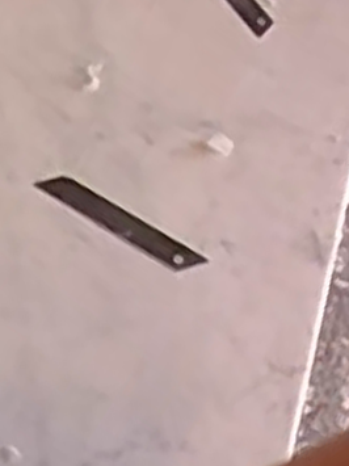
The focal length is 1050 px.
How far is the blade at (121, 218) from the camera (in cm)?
55.5
